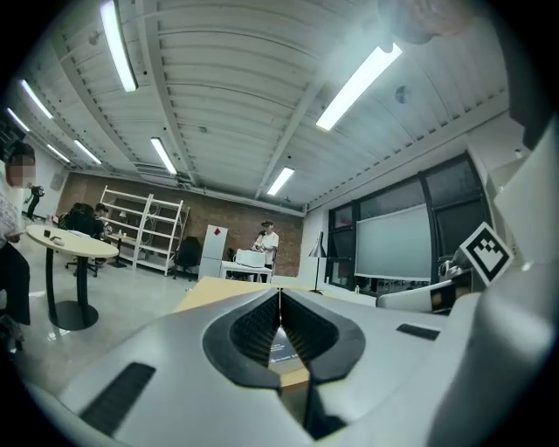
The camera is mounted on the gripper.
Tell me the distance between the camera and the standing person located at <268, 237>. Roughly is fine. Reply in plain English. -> The distance from the camera to the standing person located at <268, 237> is 2.7 meters.
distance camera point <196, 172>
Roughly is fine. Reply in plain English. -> In camera coordinates, point <196, 172> has a depth of 2.9 meters.
